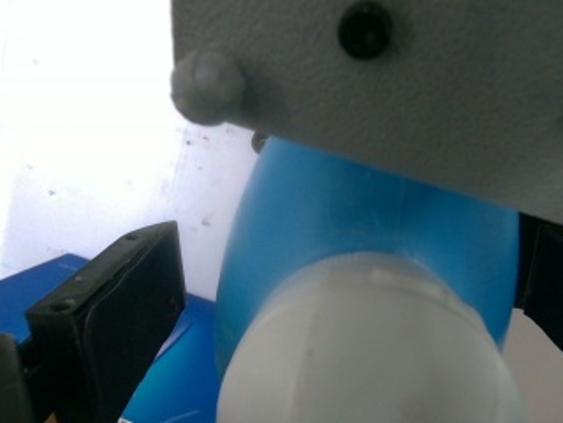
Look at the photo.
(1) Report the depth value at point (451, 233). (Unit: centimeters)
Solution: 6.9 centimeters.
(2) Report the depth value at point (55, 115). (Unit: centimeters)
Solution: 37.7 centimeters.
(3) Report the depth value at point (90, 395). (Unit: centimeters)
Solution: 7.1 centimeters.
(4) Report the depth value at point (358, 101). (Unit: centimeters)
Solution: 4.4 centimeters.
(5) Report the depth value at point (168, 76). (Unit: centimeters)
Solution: 35.2 centimeters.
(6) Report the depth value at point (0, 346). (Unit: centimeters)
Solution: 6.4 centimeters.
